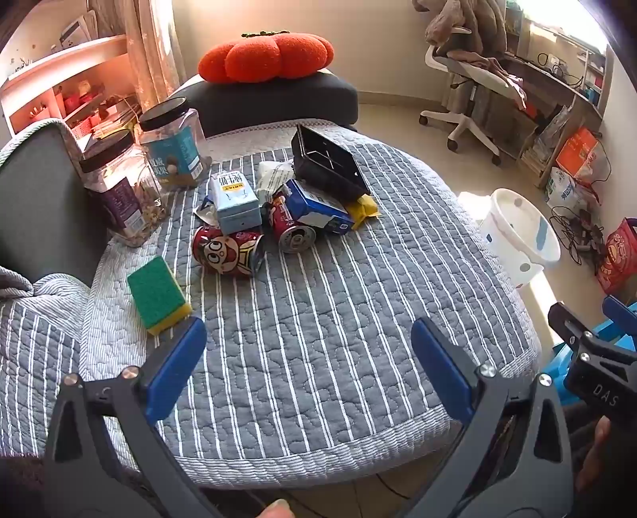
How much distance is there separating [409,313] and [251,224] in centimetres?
21.1

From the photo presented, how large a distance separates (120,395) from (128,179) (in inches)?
12.54

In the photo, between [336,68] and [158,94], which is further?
[336,68]

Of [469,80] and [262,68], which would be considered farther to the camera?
[469,80]

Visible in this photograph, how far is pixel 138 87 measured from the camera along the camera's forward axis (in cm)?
84.7

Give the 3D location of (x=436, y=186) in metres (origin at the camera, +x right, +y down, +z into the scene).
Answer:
(0.245, -0.122, 0.407)

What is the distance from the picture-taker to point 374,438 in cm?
17.7

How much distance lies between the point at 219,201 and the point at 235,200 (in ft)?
0.06

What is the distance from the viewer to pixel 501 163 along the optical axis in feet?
3.50

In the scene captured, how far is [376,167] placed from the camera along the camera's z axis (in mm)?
438

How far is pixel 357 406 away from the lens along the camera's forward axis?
0.20 m

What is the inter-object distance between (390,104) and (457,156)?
72.2 cm

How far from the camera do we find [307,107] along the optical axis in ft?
1.78

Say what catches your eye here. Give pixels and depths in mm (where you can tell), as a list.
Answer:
- crumpled white wrapper [273,175]: 326 mm
- orange pumpkin cushion [264,55]: 396 mm
- pale blue carton [234,199]: 267 mm
- black tray [328,161]
- striped quilt [318,318]: 261 mm
- dark blue carton [318,207]: 278 mm

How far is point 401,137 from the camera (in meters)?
1.12

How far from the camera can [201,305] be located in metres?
0.27

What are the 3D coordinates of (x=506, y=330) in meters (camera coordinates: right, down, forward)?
(0.264, 0.105, 0.232)

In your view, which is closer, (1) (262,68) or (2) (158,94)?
(1) (262,68)
